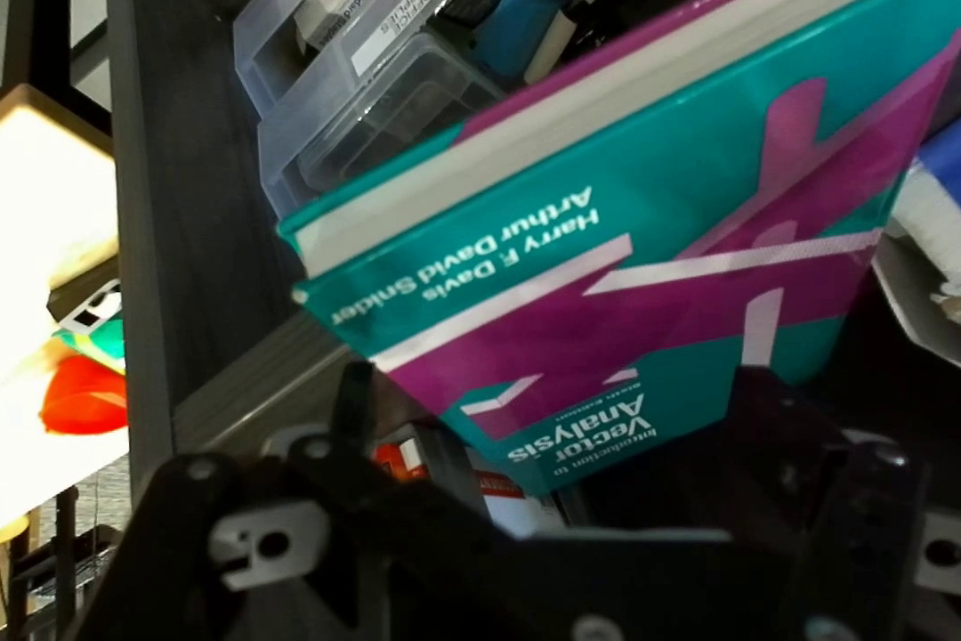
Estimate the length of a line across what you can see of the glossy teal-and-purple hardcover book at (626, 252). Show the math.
True size ≈ 15.4 cm
Endpoints: (391, 377), (944, 85)
Apparent size = √((944 - 391)² + (377 - 85)²) = 625 px
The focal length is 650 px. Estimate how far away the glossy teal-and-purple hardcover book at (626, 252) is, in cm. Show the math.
Distance from the camera = focal length · true size / apparent size = 650 · 15.4 / 625 = 16.0 cm
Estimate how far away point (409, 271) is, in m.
0.149
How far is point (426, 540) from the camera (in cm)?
8.6
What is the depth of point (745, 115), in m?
0.139
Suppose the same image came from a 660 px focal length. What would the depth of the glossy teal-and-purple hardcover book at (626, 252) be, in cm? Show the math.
Distance from the camera = focal length · true size / apparent size = 660 · 15.4 / 625 = 16.3 cm
